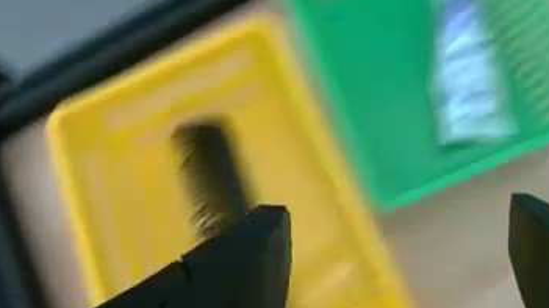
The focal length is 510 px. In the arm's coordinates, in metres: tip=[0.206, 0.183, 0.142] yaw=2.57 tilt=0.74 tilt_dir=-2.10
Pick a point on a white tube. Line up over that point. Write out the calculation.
White tube: pixel (462, 57)
Going straight down, the gripper lands at: (386, 266)
Gap right in the picture ≈ 0.042 m
Gap up in the picture ≈ 0.108 m
Picture right, in the arm's axes = (cos(yaw), sin(yaw)) = (cos(2.57), sin(2.57)) = (-0.841, 0.541)
Picture up, in the arm's axes = (-sin(yaw), cos(yaw)) = (-0.541, -0.841)
Move = gap right * picture right + gap up * picture up = 0.042 * (-0.841, 0.541) + 0.108 * (-0.541, -0.841) = (-0.094, -0.068) m
Target = tip + move = (0.206, 0.183) + (-0.094, -0.068) = (0.112, 0.115) m
Distance to move = sqrt((-0.094)^2 + (-0.068)^2) = 0.116 m
Already lined up (within 0.02 m)? 0.116 >= 0.02, so no
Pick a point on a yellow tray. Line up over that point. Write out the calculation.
Yellow tray: pixel (143, 150)
Going straight down, the gripper lands at: (386, 266)
Gap right in the picture ≈ -0.127 m
Gap up in the picture ≈ 0.067 m
Picture right, in the arm's axes = (cos(yaw), sin(yaw)) = (cos(2.57), sin(2.57)) = (-0.841, 0.541)
Picture up, in the arm's axes = (-sin(yaw), cos(yaw)) = (-0.541, -0.841)
Move = gap right * picture right + gap up * picture up = -0.127 * (-0.841, 0.541) + 0.067 * (-0.541, -0.841) = (0.071, -0.125) m
Target = tip + move = (0.206, 0.183) + (0.071, -0.125) = (0.277, 0.058) m
Distance to move = sqrt(0.071^2 + (-0.125)^2) = 0.144 m
Already lined up (within 0.02 m)? 0.144 >= 0.02, so no
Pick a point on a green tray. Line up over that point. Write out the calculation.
Green tray: pixel (440, 10)
Going straight down, the gripper lands at: (386, 266)
Gap right in the picture ≈ 0.033 m
Gap up in the picture ≈ 0.137 m
Picture right, in the arm's axes = (cos(yaw), sin(yaw)) = (cos(2.57), sin(2.57)) = (-0.841, 0.541)
Picture up, in the arm's axes = (-sin(yaw), cos(yaw)) = (-0.541, -0.841)
Move = gap right * picture right + gap up * picture up = 0.033 * (-0.841, 0.541) + 0.137 * (-0.541, -0.841) = (-0.102, -0.097) m
Target = tip + move = (0.206, 0.183) + (-0.102, -0.097) = (0.104, 0.086) m
Distance to move = sqrt((-0.102)^2 + (-0.097)^2) = 0.141 m
Already lined up (within 0.02 m)? 0.141 >= 0.02, so no
